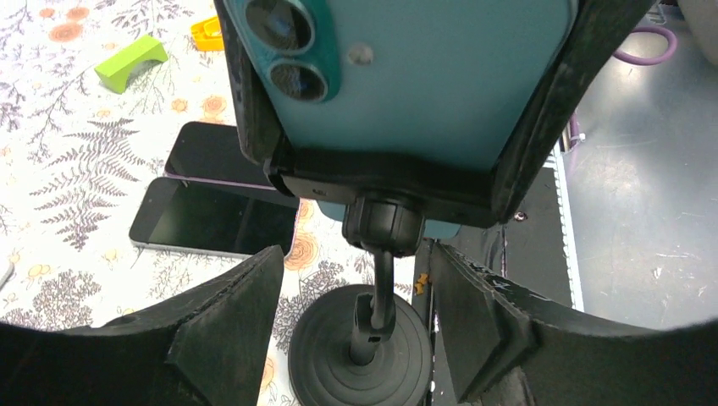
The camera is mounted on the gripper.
Q: As a diptych made by cutting this image in two, which panel shows the dark phone near (205, 160), right or left? Return JSON.
A: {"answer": "left"}
Q: Which side of centre would the dark phone near (205, 160) appear on in a copy of this photo wrongly mirrored left-to-right once, right or left? Return JSON.
A: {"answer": "right"}
Q: If the teal phone near (405, 76) were perfectly sharp in this shot, would any blur on the dark phone near (205, 160) come from it being in front of the focus or behind the focus? Return JSON.
A: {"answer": "behind the focus"}
